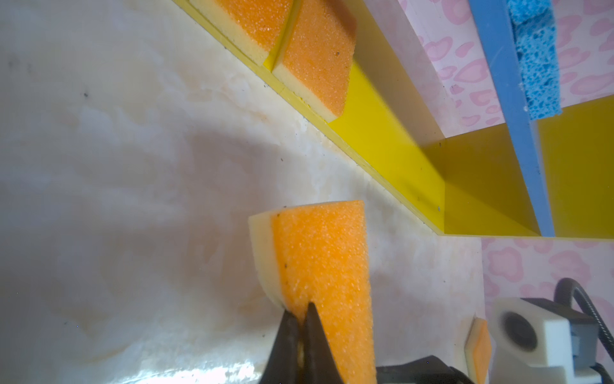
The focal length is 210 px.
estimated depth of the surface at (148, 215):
5 inches
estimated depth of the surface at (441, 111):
20 inches
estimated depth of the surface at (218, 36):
6 inches
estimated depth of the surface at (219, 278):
6 inches
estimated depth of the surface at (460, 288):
18 inches
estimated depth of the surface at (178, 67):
6 inches
